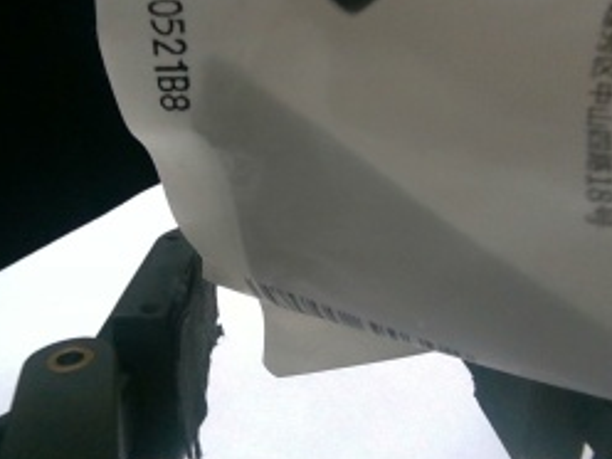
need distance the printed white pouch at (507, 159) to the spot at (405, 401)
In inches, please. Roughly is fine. Roughly 8 inches.
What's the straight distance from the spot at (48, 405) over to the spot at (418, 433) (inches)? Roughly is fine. Roughly 8 inches.
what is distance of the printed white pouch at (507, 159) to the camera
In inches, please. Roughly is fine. Roughly 2 inches.
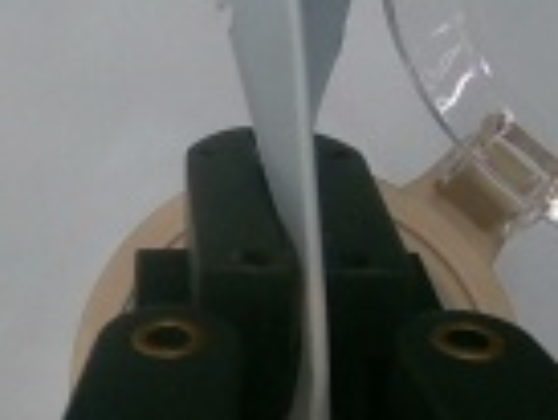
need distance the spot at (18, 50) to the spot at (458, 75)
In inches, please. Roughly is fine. Roughly 6 inches.
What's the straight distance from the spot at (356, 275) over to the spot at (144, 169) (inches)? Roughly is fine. Roughly 7 inches.
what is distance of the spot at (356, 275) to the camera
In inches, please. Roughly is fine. Roughly 4 inches.
